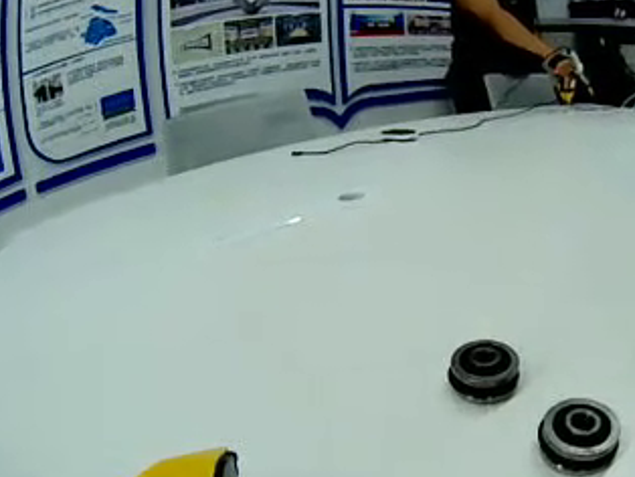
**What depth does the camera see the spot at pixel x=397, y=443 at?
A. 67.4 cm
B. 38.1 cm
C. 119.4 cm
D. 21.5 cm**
D. 21.5 cm

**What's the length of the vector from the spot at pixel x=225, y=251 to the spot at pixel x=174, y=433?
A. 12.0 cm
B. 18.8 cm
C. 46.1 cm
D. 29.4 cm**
D. 29.4 cm

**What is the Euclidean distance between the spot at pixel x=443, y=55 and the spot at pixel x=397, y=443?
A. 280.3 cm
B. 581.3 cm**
A. 280.3 cm

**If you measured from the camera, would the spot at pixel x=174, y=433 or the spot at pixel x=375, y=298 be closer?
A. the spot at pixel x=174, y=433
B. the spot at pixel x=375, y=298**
A. the spot at pixel x=174, y=433

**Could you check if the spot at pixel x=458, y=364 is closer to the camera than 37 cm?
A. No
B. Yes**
B. Yes

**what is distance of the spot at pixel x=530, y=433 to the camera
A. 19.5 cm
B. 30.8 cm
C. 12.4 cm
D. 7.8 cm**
A. 19.5 cm

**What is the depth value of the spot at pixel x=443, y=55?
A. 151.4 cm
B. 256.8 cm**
B. 256.8 cm

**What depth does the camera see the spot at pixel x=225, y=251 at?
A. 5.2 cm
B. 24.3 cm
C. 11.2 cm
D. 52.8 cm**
D. 52.8 cm

